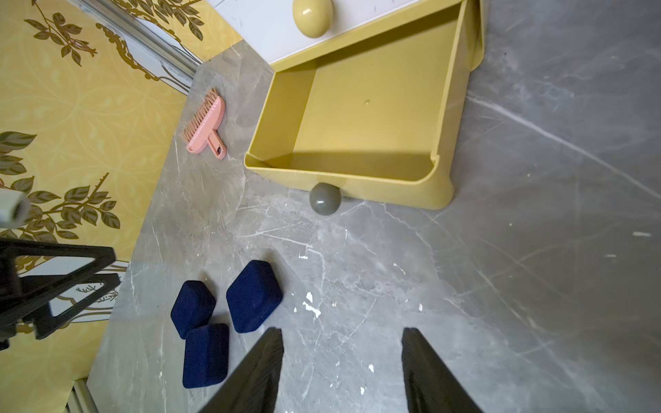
Prompt: quick check: the grey knob at pixel column 324, row 194 left or right of the tool tip
(A) right
(B) left
Response: B

Prompt: Does the TCP fall short of the grey knob at pixel column 324, row 194 after 30 centimeters along its heading?
(A) Yes
(B) No
Response: B

